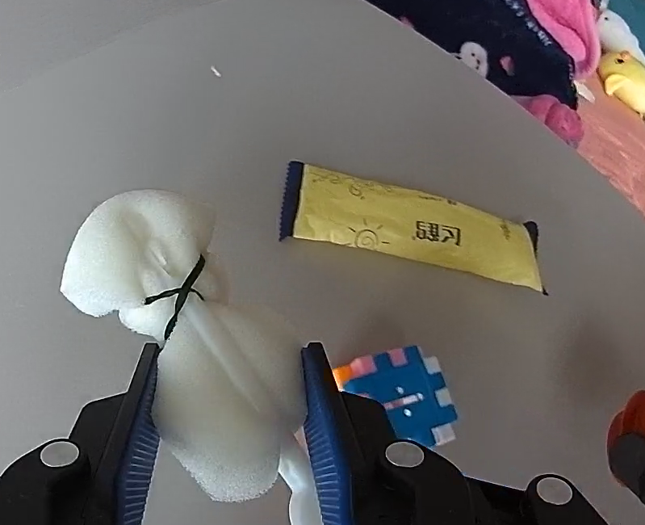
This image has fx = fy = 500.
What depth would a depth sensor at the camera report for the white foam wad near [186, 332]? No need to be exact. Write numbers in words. Four inches.
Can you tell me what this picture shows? A gripper with two blue-lined jaws is around a piece of white foam tied with a dark cord on a grey surface, with a yellow packet and a small blue item nearby and colorful soft things in the top right corner.
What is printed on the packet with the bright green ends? The packet's ends are dark navy, not bright green, and it has a sun drawing and some dark lettering printed on it.
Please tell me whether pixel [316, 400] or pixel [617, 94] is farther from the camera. Pixel [617, 94].
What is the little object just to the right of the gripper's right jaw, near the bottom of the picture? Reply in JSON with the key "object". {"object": "small blue blocky item with white, pink and orange parts"}
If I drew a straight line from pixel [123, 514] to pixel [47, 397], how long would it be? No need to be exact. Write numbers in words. Five inches.
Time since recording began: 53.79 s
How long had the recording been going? The recording had been going for 53.79 seconds.
